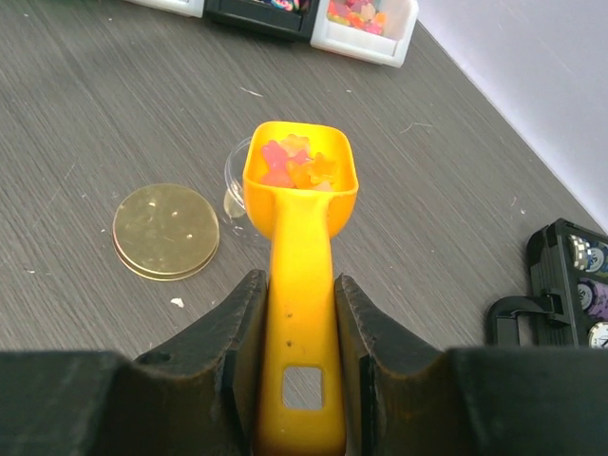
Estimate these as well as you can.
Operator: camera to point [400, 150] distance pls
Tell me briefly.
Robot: Close to 0.481 meters.
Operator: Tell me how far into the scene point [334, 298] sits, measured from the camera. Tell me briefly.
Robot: Roughly 0.131 meters from the viewpoint.
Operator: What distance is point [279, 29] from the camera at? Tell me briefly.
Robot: 0.457 meters or so.
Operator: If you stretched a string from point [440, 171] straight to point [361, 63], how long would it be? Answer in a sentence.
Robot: It's about 0.174 meters.
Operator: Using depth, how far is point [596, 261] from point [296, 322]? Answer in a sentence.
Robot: The distance is about 0.436 meters.
